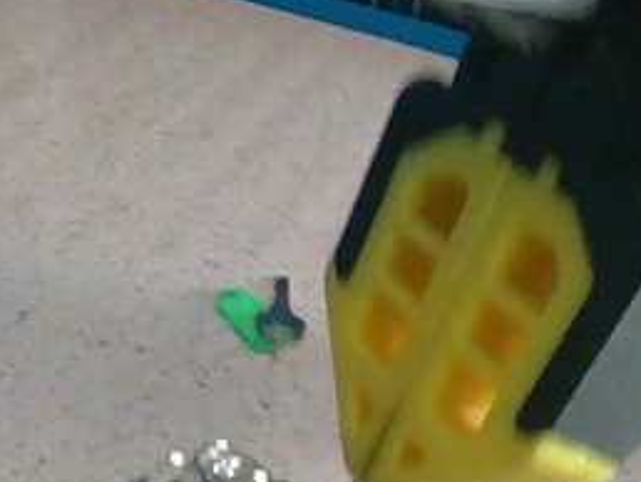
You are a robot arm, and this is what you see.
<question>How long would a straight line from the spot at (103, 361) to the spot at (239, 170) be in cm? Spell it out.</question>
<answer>eighteen centimetres</answer>
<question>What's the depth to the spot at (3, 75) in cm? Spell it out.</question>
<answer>sixty-four centimetres</answer>
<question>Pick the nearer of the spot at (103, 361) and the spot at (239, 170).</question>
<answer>the spot at (103, 361)</answer>
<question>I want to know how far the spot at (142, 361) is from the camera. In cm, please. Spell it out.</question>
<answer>forty-five centimetres</answer>
